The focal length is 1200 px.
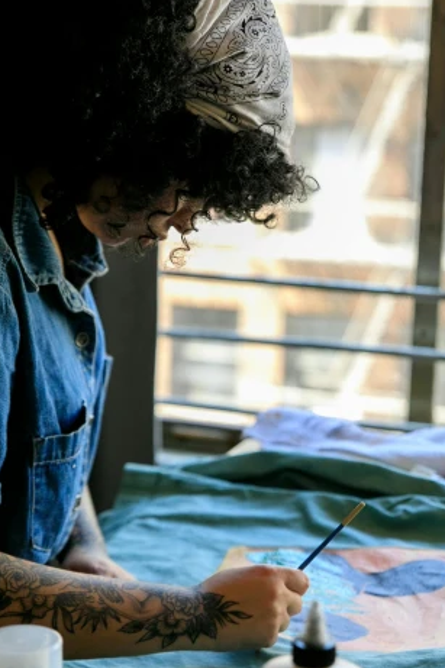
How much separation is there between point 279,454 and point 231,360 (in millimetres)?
2756

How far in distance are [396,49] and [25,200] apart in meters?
2.47

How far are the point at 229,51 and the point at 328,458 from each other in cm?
84

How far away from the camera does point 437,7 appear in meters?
2.50

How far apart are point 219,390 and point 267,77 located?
3.31 meters

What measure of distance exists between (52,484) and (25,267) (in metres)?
0.25

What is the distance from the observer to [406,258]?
4.21 m

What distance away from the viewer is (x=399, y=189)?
4044 mm

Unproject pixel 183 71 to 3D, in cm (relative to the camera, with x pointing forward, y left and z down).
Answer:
(123, 4, -26)

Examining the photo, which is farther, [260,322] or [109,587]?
[260,322]

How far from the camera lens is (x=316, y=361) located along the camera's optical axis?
4.75 m

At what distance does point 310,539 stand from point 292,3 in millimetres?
2517

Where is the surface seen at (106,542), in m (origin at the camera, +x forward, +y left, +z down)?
(1.78, 0.17, 0.31)

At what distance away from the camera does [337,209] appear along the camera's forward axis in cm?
401

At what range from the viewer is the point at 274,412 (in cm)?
220

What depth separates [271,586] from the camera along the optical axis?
3.92 ft

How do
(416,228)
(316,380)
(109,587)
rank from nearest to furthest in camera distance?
(109,587), (416,228), (316,380)

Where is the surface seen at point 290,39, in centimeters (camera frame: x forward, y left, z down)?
(307, -17, -74)

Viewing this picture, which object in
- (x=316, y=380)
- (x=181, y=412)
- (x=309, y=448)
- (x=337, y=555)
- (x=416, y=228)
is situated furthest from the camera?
(x=316, y=380)

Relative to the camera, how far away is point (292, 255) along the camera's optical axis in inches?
162

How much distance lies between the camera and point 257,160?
132 centimetres

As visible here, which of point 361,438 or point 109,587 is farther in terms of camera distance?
point 361,438

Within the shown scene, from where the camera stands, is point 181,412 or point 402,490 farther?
point 181,412
